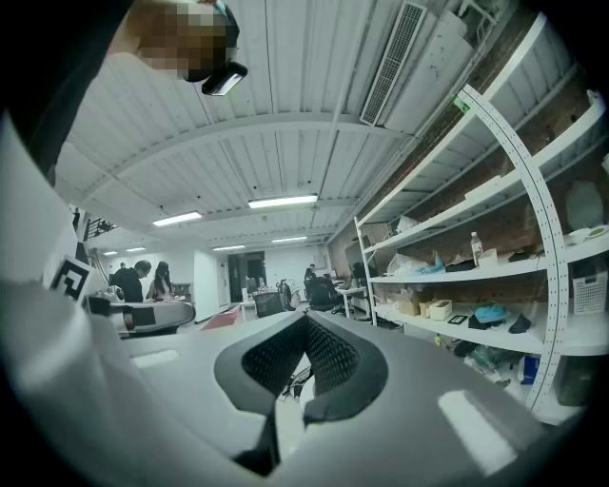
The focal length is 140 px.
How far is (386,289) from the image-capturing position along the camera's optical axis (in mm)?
2339

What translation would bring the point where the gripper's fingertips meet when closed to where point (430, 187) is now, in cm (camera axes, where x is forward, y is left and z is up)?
(103.6, -127.6, 59.8)

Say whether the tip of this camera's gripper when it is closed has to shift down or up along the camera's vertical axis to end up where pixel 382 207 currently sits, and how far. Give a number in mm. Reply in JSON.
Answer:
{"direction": "up", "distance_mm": 438}

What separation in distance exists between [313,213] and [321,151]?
205.3 centimetres

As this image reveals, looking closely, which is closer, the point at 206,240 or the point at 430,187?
the point at 430,187

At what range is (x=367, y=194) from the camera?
2418 millimetres

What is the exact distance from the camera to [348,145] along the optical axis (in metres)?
1.719

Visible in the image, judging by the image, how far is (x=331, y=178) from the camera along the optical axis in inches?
95.22

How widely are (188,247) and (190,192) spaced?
8.570 ft

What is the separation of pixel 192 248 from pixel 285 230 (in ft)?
10.237

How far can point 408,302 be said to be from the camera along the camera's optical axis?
3.802ft

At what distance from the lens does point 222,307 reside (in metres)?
4.804

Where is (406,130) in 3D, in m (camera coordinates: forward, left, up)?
(1.132, -1.090, 1.202)

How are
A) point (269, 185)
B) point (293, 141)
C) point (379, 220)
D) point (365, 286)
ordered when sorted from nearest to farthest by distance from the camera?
point (293, 141)
point (379, 220)
point (269, 185)
point (365, 286)

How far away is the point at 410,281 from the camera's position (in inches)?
42.54

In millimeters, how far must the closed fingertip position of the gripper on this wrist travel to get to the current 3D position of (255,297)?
2525

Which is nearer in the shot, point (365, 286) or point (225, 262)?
point (365, 286)

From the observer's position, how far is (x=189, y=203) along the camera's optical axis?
2.370 m

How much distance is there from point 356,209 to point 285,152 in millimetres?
1928

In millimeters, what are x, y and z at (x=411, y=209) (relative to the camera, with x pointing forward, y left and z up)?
(1597, -1366, 408)

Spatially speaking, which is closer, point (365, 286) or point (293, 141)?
point (293, 141)

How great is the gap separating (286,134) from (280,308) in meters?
2.616

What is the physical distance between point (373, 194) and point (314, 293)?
2739 mm

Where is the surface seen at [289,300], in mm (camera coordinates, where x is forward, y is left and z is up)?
(3089, 383, -1344)

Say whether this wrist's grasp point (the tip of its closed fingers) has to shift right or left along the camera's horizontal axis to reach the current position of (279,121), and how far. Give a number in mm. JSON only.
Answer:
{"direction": "left", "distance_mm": 260}

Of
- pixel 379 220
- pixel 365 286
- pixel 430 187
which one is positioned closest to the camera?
pixel 430 187

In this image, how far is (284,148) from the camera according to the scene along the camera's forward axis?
1.700m
